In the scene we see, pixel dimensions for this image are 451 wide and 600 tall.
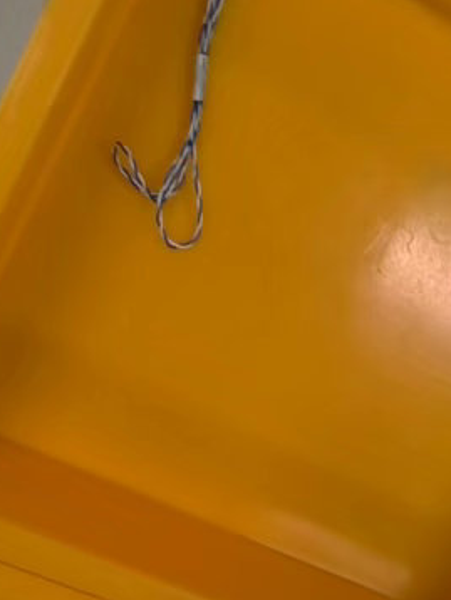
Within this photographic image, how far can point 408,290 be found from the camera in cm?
32.6

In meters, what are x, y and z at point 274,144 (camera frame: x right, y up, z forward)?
(0.022, 0.070, 0.304)

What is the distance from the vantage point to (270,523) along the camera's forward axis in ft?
1.079

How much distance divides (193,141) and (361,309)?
0.371ft

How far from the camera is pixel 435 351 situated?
333 mm

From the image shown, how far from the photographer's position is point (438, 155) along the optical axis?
1.047 ft

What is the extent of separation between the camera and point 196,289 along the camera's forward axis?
30.5cm

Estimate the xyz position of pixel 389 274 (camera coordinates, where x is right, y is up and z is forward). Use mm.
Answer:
(80, 12, 323)

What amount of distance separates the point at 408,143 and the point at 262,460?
0.167m

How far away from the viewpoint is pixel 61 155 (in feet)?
0.936

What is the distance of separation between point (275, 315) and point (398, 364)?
6.9cm

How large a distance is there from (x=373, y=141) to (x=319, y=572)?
21.5 centimetres

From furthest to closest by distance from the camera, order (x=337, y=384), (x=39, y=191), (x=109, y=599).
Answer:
(x=337, y=384) → (x=39, y=191) → (x=109, y=599)

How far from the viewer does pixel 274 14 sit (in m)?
0.296

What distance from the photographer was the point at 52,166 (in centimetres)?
28.5

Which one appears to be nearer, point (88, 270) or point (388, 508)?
point (88, 270)

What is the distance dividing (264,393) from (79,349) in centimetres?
9.0

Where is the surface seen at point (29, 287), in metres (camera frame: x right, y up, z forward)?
(-0.086, 0.005, 0.291)

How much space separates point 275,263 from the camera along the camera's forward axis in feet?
1.020

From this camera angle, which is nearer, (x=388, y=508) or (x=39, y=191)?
(x=39, y=191)

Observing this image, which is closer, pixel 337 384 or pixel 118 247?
pixel 118 247

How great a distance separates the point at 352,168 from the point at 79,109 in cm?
12.6

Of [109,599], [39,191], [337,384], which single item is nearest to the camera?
[109,599]
